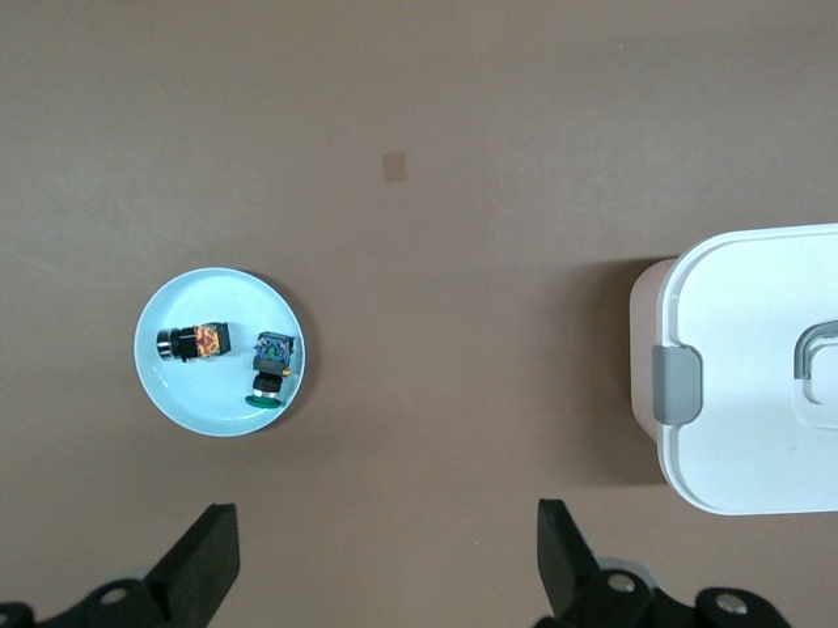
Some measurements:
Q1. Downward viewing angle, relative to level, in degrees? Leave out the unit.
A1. 84

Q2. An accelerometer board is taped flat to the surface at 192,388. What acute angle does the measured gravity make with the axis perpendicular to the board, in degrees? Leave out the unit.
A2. 0

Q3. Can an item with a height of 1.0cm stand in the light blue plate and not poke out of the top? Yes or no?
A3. Yes.

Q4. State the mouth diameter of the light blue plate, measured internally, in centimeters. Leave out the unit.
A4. 17.6

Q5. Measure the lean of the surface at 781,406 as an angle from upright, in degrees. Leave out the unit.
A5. 88

